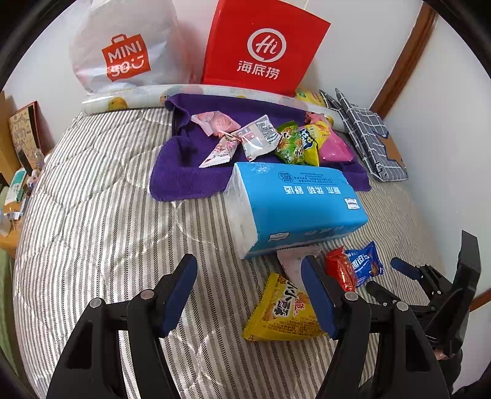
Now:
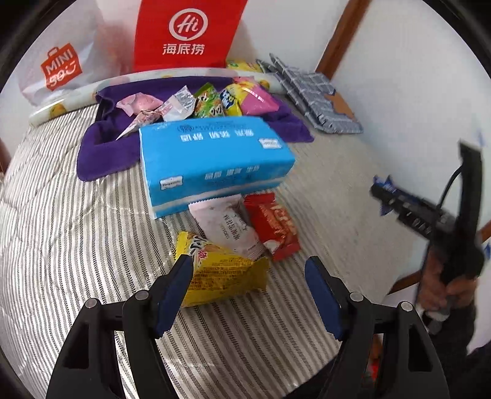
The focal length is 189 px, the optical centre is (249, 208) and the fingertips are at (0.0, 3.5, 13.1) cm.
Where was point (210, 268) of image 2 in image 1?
[306, 318]
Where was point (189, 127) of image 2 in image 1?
[289, 176]
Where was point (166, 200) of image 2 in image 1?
[264, 247]
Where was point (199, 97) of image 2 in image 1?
[281, 132]
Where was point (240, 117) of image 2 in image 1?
[319, 163]
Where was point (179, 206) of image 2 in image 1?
[269, 251]
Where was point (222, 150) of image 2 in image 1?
[319, 209]
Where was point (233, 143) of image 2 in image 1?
[326, 201]
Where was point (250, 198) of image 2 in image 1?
[331, 252]
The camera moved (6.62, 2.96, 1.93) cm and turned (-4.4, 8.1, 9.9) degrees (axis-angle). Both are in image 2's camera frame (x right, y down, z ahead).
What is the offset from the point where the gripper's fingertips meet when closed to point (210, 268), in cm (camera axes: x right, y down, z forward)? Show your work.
Same point in image 1: (306, 318)
Lens distortion: too large to triangulate
Depth by eye ≈ 12.3 cm
Right of the camera = (x - centre x) × depth / focal length = (210 - 249) × 12.3 / 189 = -2.5 cm
Down from the camera = (y - centre y) × depth / focal length = (268 - 208) × 12.3 / 189 = 3.9 cm
From the fingertips = (right, down, depth) - fingertips = (-2.5, 3.9, 12.3) - (0.0, 3.5, 13.1) = (-2.5, 0.4, -0.8) cm
Between the fingers? maybe
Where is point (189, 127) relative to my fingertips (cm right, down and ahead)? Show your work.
Same point in image 1: (289, 176)
Lens distortion: too large to triangulate
Depth by eye ≈ 17.0 cm
Right of the camera ≈ -5.9 cm
Down from the camera ≈ -8.2 cm
From the fingertips = (right, down, depth) - fingertips = (-5.9, -8.2, 17.0) - (0.0, 3.5, 13.1) = (-5.9, -11.7, 3.9) cm
Between the fingers? no
